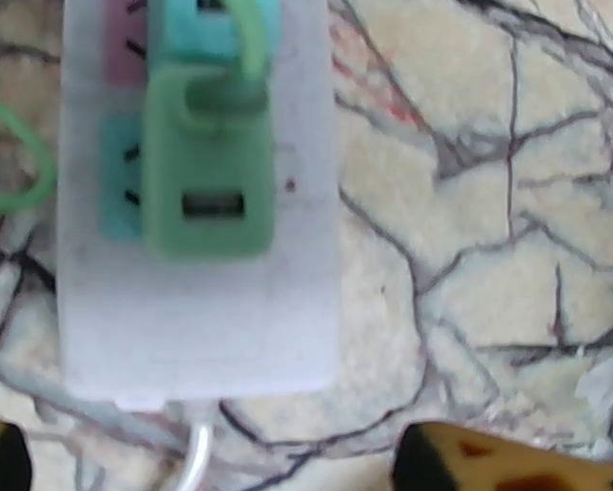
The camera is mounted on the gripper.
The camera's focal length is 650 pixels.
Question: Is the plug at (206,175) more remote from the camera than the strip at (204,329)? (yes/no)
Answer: No.

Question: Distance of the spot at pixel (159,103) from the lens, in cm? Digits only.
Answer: 12.0

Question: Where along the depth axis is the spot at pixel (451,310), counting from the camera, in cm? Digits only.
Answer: 22.5

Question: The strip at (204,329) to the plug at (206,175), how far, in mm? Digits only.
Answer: 59

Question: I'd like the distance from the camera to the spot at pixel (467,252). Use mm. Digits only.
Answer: 227

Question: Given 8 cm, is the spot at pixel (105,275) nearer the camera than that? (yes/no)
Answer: No.

